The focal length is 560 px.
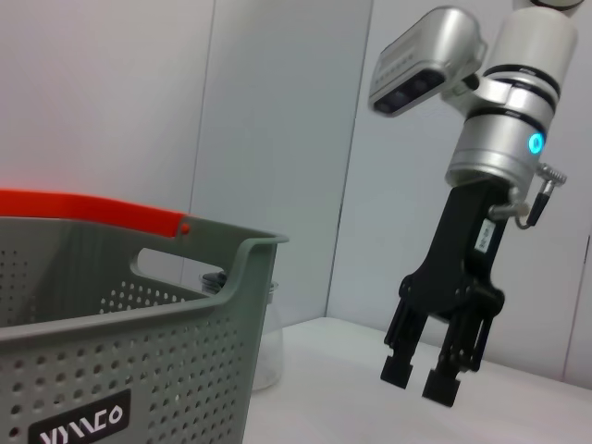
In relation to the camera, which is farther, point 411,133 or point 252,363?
point 411,133

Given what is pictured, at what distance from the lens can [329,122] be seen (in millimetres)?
954

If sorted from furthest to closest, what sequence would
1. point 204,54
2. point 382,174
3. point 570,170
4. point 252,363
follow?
point 382,174, point 570,170, point 204,54, point 252,363

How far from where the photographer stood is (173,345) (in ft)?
1.053

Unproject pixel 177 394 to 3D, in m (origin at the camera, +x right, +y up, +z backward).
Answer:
(-0.066, -0.099, -0.332)

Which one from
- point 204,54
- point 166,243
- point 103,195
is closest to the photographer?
point 166,243

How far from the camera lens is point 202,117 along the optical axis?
0.689 metres

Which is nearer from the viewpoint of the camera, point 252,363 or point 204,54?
point 252,363

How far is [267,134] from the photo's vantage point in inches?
31.79

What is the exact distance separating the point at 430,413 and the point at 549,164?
0.455 meters

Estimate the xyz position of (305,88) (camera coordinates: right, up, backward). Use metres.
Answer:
(0.024, 0.214, -0.875)

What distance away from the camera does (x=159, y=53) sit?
0.619 m

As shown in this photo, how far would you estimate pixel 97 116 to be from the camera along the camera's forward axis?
0.564m

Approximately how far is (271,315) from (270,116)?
1.010 ft

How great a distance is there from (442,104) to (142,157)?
54.9 centimetres

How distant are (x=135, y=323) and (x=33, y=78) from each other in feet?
1.036

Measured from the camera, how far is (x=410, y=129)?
3.207 ft

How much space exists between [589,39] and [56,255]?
805 mm

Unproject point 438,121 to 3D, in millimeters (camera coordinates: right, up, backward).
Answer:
(251, 176, -955)

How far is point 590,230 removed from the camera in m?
0.843

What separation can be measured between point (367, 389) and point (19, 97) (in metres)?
0.490

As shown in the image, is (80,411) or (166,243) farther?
(166,243)

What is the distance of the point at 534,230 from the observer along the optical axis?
88.0 centimetres
